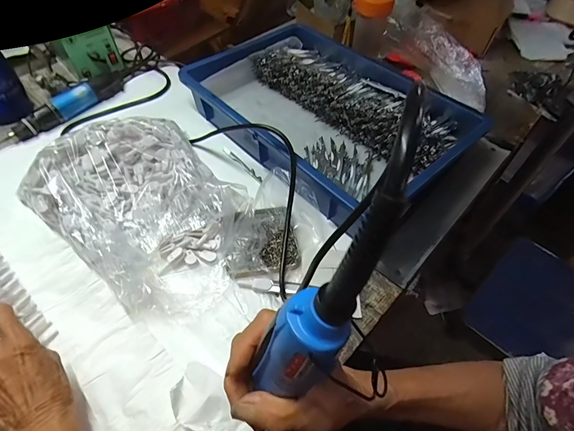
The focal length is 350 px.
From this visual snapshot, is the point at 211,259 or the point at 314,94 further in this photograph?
the point at 314,94

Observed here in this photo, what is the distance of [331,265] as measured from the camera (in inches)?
17.39

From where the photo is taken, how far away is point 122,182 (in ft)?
1.574

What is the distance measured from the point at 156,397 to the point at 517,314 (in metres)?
1.075

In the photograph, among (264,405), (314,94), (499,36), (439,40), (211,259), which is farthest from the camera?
(499,36)

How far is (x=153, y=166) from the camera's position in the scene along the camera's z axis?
498mm

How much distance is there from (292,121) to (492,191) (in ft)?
3.292

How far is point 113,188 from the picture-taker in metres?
0.470

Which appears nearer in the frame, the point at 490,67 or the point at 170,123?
the point at 170,123

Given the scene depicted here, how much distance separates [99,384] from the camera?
353 mm

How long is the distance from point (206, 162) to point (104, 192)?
170 mm

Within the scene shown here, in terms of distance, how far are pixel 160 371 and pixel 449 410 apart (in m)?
0.279

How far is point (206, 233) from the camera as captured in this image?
45.7 cm

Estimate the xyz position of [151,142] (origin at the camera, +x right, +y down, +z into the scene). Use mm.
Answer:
(-197, -106, 500)

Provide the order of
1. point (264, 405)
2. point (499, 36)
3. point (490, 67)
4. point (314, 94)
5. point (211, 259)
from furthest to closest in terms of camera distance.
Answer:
point (499, 36)
point (490, 67)
point (314, 94)
point (211, 259)
point (264, 405)

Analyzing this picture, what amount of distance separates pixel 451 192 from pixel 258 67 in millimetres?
430

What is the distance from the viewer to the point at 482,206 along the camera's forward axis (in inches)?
52.90

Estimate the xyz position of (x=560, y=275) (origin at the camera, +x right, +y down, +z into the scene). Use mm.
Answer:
(829, 183, 1051)

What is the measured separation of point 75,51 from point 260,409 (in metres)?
0.730

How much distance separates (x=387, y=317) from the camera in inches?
43.13

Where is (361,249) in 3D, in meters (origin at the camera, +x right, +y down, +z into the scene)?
(0.099, 0.045, 0.458)

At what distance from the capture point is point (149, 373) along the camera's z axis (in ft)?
1.178

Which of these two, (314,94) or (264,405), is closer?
(264,405)
